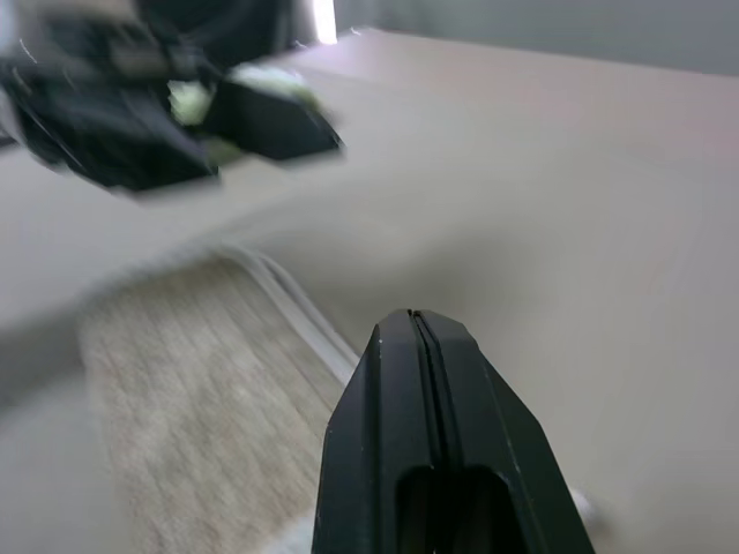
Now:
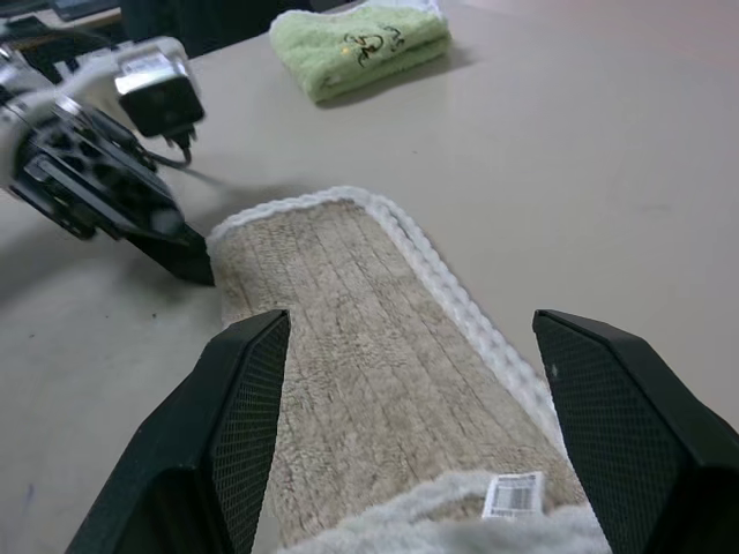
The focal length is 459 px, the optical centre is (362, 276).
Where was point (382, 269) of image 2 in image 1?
[257, 321]
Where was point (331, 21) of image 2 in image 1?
hidden
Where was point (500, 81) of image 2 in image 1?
[368, 142]
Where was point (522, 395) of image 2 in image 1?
hidden
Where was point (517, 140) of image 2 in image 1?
[383, 192]
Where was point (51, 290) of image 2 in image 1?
out of view
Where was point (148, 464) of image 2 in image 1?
on the gripper
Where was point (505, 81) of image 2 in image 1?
[372, 142]
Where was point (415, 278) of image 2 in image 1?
[289, 327]
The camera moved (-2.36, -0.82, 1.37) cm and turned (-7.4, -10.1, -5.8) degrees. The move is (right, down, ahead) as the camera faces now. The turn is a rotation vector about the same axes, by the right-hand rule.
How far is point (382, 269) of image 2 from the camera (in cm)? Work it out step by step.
Match in image 1: (257, 321)
Lens distortion: small
Corrected for the turn = (257, 321) rotated by (7.4, 10.1, 5.8) degrees = (339, 255)
Disparity in x = 339 − 382 = -43 px
Pixels from centre = 339 − 362 = -23 px
Depth = (focal length × move right − pixels from centre × move ahead) / disparity = (459 × (-2.36) − (-23) × 1.37) / (-43) = (-1083.24 − (-31.51)) / (-43) = -1051.73 / (-43) = 24.5 cm
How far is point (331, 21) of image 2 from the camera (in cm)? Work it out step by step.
Match in image 1: hidden, so can't triangulate
Depth by eye ≈ 44.5 cm
